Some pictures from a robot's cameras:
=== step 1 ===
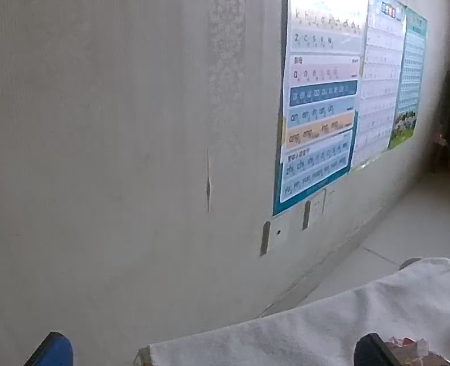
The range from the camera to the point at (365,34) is 86.7 centimetres.
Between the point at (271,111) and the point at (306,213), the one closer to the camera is the point at (271,111).
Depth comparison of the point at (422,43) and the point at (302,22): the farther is the point at (422,43).
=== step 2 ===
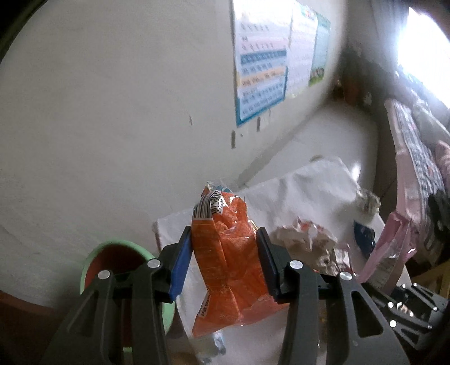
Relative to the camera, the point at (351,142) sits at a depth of 119.3 centimetres.
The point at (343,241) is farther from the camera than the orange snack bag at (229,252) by 20.7 centimetres.
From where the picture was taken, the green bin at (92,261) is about 27.8 centimetres away.
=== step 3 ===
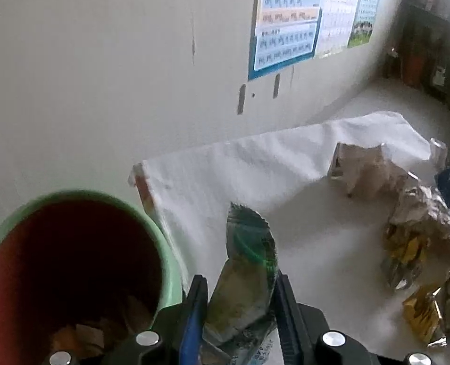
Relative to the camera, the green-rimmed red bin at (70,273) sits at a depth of 34.6 centimetres.
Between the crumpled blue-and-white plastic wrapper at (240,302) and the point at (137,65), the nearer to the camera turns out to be the crumpled blue-and-white plastic wrapper at (240,302).
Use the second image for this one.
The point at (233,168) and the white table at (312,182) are 44.2 centimetres apart.
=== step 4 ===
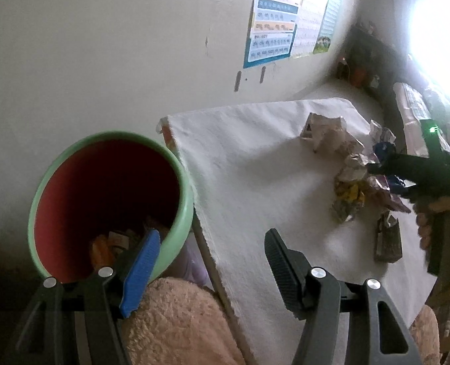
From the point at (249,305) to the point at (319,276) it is 15.3 centimetres.
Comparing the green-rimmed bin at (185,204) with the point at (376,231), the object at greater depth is the point at (376,231).
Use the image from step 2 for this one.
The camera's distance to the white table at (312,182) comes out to 40.7 centimetres.
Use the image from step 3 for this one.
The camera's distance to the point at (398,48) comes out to 196.6 centimetres.
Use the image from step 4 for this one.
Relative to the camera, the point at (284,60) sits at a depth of 84.6 centimetres.
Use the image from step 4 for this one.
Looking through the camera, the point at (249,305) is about 19.1 centimetres away.
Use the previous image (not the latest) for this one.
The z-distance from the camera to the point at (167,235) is 30.1 centimetres.
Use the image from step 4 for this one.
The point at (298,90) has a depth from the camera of 125.3 centimetres.
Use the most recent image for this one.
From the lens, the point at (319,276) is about 7.1 centimetres away.
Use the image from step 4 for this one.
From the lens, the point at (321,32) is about 95.9 centimetres away.
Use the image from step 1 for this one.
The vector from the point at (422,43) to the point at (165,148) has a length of 140.8 centimetres.
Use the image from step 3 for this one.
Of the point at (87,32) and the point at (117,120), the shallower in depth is the point at (87,32).
